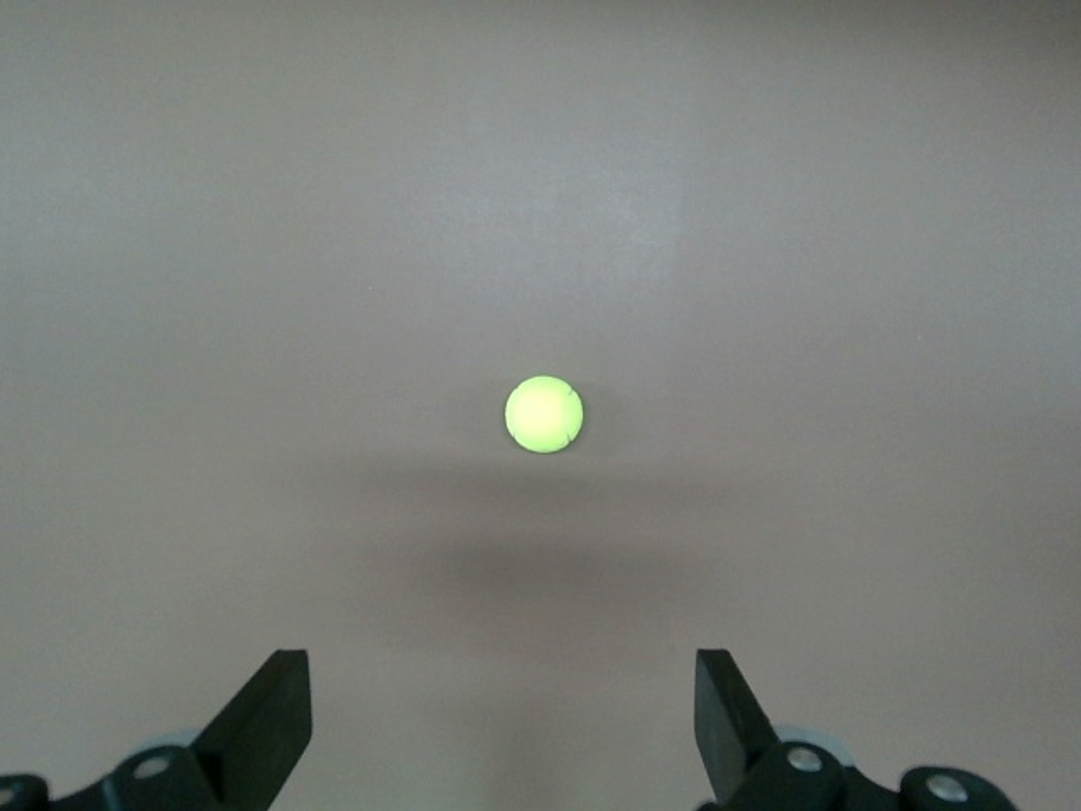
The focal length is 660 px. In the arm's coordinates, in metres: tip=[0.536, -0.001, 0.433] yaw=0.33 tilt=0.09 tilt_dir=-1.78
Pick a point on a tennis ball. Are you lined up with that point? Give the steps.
Tennis ball: pixel (543, 406)
Where the gripper would land: (555, 410)
Error right in the image ~ -0.009 m
Error up in the image ~ 0.003 m
Image right, in the arm's axes = (cos(yaw), sin(yaw)) = (cos(0.33), sin(0.33)) = (0.946, 0.324)
Image up, in the arm's axes = (-sin(yaw), cos(yaw)) = (-0.324, 0.946)
Move = error right * image right + error up * image up = -0.009 * (0.946, 0.324) + 0.003 * (-0.324, 0.946) = (-0.009, 0.000) m
Goal = tip + move = (0.536, -0.001) + (-0.009, 0.000) = (0.527, -0.001) m
Distance to move = sqrt((-0.009)**2 + 0.000**2) = 0.009 m
Lined up (within 0.02 m)? 0.009 < 0.02, so yes
